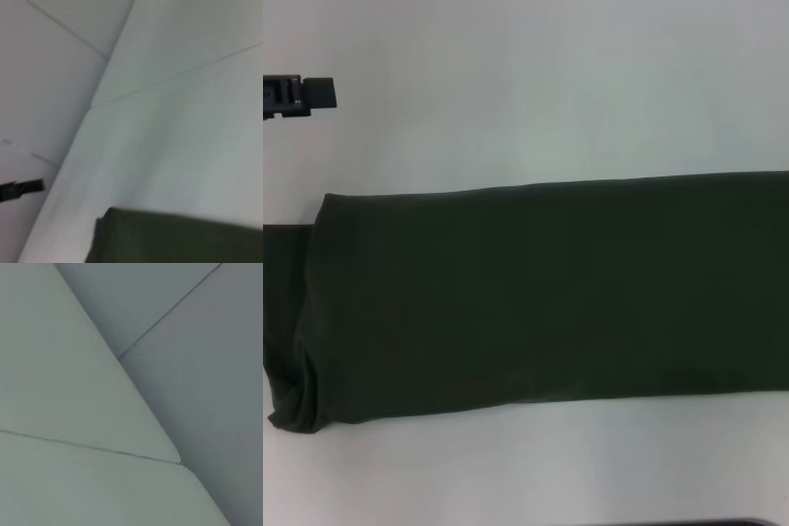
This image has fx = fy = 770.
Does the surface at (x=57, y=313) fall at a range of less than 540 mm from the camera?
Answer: No
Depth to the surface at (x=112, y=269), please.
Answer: ~1050 mm
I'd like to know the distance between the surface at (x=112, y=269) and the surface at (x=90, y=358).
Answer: ~170 mm
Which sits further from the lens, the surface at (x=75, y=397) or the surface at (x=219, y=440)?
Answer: The surface at (x=219, y=440)
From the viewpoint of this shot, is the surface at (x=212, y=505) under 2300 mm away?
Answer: Yes
